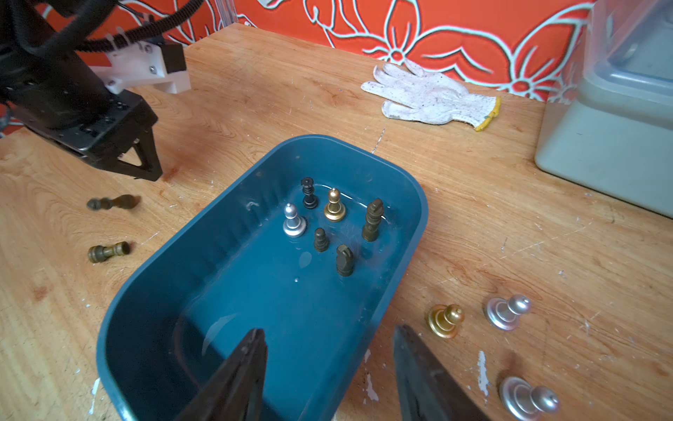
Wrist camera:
The silver pawn at pixel (x=295, y=222), left or right of the fingertips, and how much? 3.8 cm left
Left or right: where is the gold pawn at pixel (x=445, y=318) relative to the jaws? right
How much distance separates the camera from the gold pawn at pixel (x=445, y=318)? ~18.4 cm
